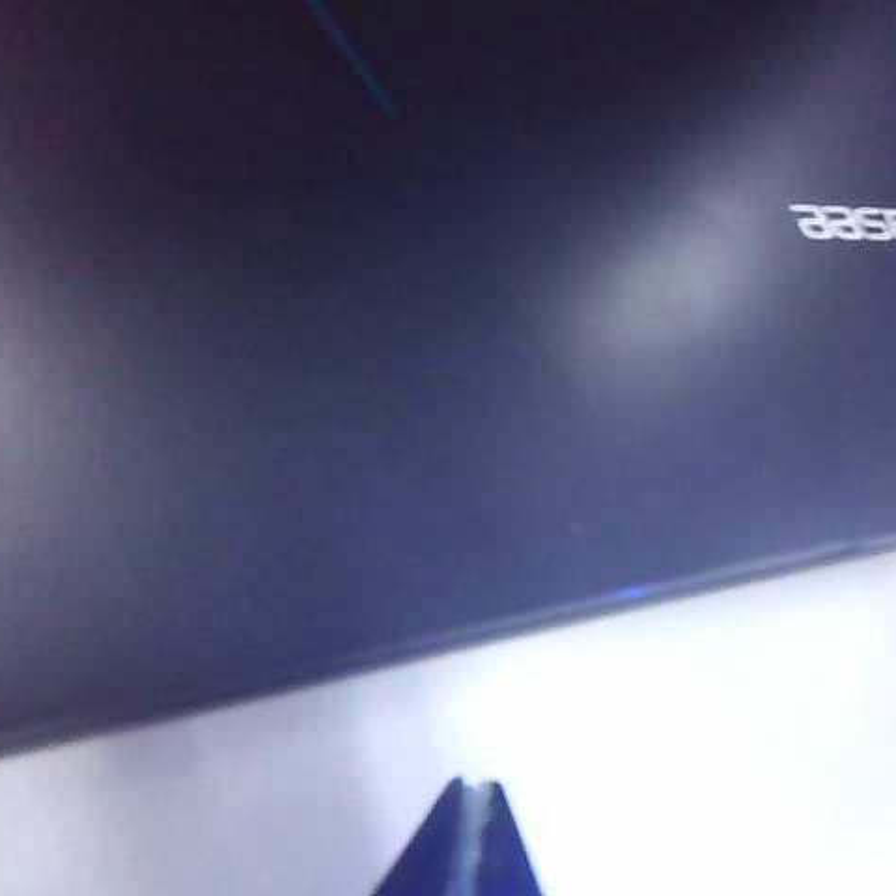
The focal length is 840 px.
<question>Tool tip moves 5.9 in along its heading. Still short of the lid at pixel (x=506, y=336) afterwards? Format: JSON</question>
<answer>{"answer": false}</answer>
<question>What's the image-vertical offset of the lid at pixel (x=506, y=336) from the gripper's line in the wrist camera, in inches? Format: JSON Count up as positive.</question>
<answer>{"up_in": 1.0}</answer>
